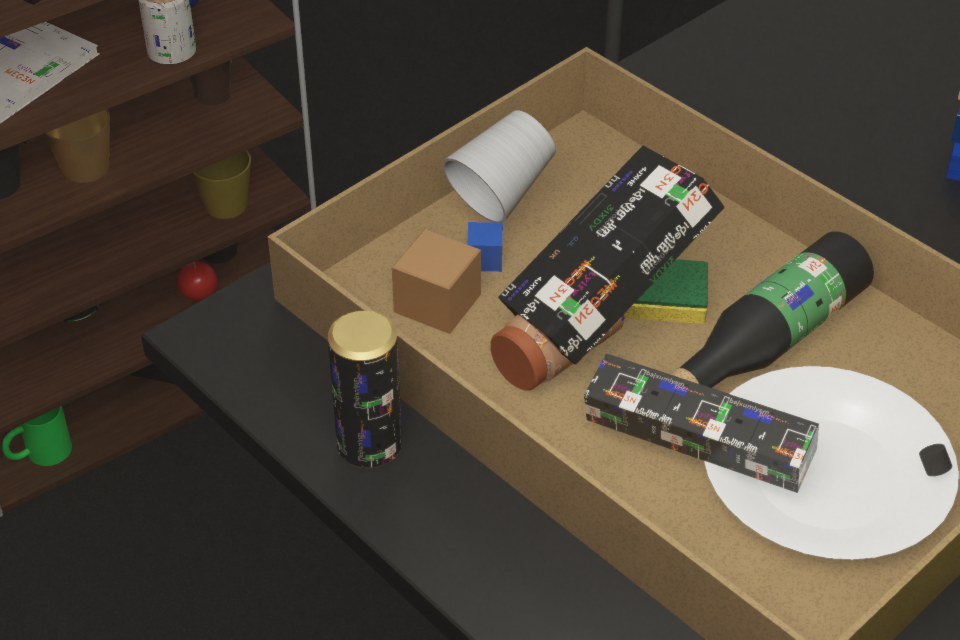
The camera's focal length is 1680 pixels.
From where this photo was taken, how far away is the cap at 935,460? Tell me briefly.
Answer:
The cap at 935,460 sits about 4.3 feet away.
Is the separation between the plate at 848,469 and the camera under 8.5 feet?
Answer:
Yep
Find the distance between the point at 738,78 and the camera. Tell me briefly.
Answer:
I'd estimate 5.7 feet.
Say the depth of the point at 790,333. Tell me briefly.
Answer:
About 4.6 feet.
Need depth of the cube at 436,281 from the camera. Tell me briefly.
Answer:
That's 4.7 feet.
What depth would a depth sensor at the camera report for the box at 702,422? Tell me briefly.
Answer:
Depth: 4.3 feet.
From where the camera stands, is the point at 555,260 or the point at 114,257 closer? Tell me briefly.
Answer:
The point at 555,260 is nearer.
